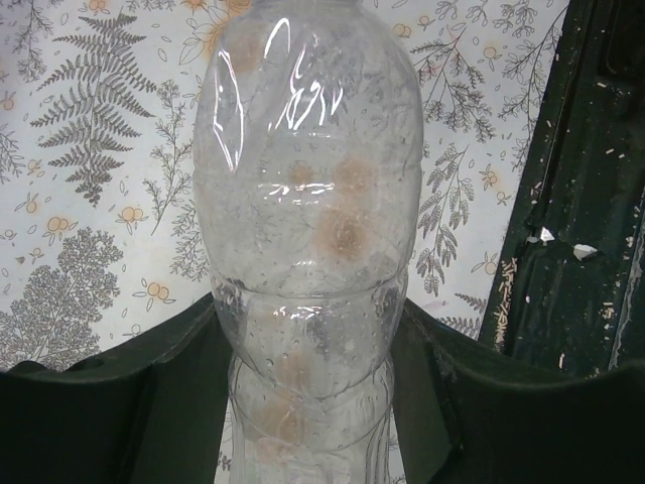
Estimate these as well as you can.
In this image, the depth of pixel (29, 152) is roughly 30.8 centimetres.
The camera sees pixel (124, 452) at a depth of 6.4 centimetres.
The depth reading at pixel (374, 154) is 8.0 centimetres.
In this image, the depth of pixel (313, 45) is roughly 7.6 centimetres.
